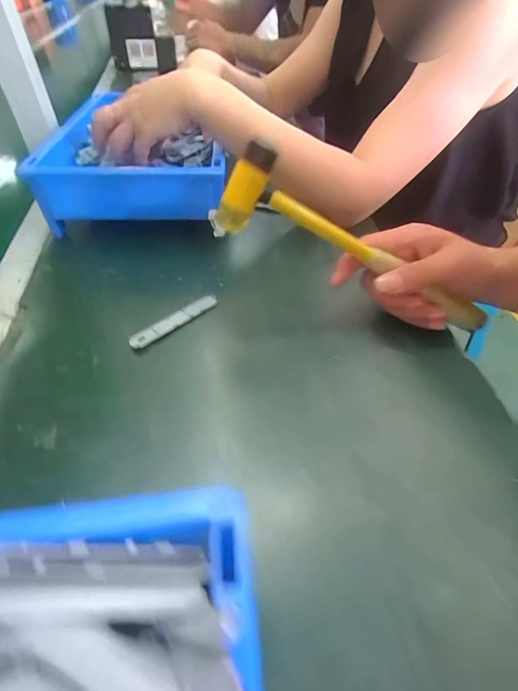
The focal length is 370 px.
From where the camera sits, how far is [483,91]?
0.427 meters

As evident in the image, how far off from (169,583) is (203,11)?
1545mm

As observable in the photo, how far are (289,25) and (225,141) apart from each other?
101.6 cm

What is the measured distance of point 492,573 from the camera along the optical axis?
21.6cm

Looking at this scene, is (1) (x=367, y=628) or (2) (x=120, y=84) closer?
(1) (x=367, y=628)

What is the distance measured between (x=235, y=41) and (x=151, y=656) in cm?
152.0

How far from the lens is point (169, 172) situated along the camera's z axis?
37.5 centimetres

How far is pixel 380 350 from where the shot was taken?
0.331 m

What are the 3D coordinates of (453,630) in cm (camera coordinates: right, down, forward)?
(10.4, 15.2, 19.8)

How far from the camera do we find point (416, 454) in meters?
0.270

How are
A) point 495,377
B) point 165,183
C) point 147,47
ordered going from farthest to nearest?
point 495,377
point 147,47
point 165,183

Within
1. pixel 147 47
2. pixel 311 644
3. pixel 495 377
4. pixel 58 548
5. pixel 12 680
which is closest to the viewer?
pixel 12 680

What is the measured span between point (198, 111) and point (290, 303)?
24.5cm

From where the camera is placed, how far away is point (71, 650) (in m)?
0.114

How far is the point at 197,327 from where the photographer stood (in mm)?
351

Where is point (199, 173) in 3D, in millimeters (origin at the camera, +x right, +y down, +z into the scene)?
(-62, -177, 379)

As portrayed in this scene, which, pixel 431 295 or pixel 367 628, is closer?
pixel 367 628

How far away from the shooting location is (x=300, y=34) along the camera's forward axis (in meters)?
1.036

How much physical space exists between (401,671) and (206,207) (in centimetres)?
41.7

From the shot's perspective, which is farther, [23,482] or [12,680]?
[23,482]

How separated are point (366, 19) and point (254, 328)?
0.583m

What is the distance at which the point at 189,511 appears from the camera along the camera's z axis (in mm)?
155

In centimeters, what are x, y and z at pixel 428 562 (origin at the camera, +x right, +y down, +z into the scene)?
(10.2, 13.0, 22.3)
